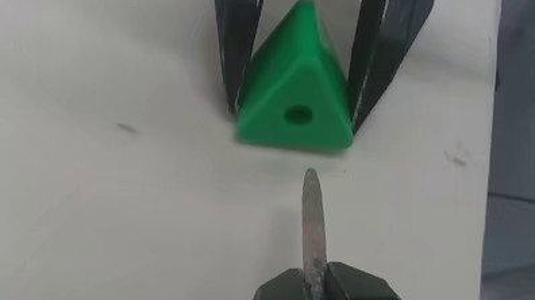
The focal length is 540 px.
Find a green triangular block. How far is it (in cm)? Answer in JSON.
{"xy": [296, 93], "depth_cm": 13.9}
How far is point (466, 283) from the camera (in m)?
0.14
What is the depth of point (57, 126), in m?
0.14
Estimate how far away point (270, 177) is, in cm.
14.4
